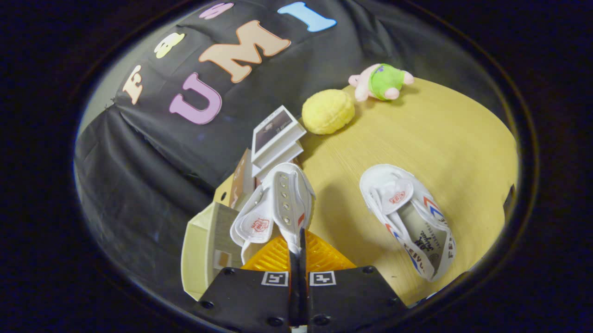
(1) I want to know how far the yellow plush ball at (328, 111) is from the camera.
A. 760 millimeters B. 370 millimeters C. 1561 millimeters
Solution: B.
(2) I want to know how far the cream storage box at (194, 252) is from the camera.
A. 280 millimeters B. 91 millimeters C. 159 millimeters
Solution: A.
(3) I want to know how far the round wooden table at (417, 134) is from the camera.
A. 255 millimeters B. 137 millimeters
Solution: A.
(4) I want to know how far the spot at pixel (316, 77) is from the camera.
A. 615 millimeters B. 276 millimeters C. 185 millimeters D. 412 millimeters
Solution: A.
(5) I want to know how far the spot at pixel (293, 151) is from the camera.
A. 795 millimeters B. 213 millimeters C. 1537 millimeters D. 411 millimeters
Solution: D.
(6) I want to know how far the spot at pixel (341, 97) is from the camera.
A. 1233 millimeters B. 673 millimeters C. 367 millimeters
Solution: C.
